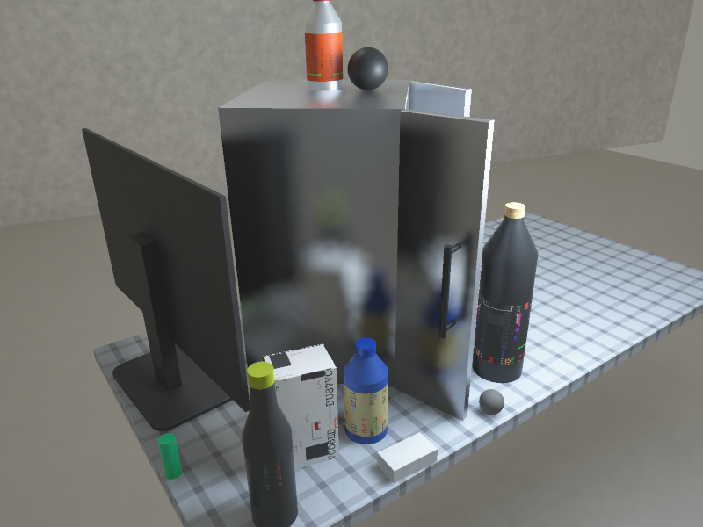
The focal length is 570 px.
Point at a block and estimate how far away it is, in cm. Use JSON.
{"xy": [407, 457], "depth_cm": 80.8}
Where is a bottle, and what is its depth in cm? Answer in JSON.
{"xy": [268, 453], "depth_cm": 67.0}
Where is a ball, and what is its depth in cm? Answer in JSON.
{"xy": [491, 401], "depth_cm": 90.1}
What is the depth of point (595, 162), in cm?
490.7
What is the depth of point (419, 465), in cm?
81.3
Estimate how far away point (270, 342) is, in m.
0.980
